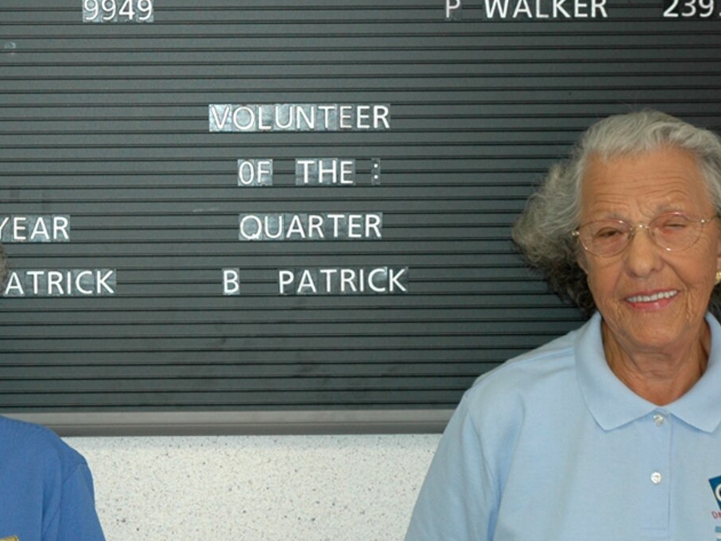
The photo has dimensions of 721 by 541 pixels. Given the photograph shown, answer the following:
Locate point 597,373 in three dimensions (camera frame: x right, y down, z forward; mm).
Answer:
(308, 134, 1610)

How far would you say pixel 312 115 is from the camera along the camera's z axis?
1.80m

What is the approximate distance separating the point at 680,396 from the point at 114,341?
81cm

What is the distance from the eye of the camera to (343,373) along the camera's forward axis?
6.04 feet

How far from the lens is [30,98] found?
1.76 m

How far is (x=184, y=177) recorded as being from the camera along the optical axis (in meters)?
1.80

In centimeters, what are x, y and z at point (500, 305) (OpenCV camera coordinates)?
(21, 5, 185)

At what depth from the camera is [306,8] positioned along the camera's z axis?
1790 mm

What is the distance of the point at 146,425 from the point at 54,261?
28cm

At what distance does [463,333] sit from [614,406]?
12.4 inches

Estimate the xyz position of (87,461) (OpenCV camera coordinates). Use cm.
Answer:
(-42, 29, 184)

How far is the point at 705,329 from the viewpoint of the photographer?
1714 millimetres

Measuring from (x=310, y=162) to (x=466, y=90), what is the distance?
26 centimetres

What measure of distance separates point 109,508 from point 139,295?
1.11ft

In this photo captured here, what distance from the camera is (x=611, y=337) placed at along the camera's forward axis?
1.66m

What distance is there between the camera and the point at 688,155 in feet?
5.32

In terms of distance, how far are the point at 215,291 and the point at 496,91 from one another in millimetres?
518

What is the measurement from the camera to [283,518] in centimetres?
189
